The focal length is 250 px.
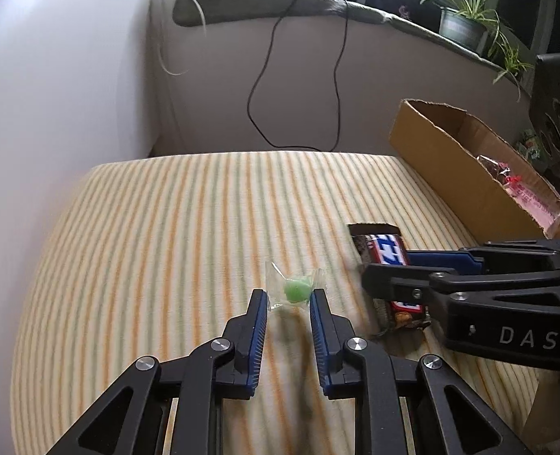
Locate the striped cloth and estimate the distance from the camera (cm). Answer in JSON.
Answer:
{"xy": [162, 247], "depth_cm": 14.9}

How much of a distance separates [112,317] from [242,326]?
8.5 cm

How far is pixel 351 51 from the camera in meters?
0.40

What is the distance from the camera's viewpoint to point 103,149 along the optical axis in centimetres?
26.2

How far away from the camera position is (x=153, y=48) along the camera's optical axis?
13.48 inches

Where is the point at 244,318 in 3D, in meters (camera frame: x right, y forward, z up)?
(-0.015, 0.098, -0.038)

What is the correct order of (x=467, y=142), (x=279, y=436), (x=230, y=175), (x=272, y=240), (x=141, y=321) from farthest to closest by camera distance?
(x=467, y=142)
(x=230, y=175)
(x=272, y=240)
(x=141, y=321)
(x=279, y=436)

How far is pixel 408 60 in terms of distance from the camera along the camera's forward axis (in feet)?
1.35

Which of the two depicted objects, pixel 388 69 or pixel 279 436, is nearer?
pixel 279 436

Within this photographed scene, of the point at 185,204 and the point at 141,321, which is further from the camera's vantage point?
the point at 185,204

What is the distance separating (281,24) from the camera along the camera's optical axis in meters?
0.35

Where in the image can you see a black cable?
(248, 105)

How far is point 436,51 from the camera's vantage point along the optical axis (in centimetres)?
39.0

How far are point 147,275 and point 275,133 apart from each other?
17.93 inches

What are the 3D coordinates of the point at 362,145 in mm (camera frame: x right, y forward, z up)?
(207, 582, 206)

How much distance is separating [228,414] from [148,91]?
1.680ft

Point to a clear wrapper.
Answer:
(296, 290)

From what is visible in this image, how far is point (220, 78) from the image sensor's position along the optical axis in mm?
414

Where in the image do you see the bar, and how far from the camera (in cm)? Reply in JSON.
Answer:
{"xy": [382, 242], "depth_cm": 14.3}

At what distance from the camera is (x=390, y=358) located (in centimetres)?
6.7

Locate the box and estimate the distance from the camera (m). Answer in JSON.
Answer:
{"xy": [447, 169], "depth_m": 0.191}

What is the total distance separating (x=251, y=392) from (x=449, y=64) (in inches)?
27.97
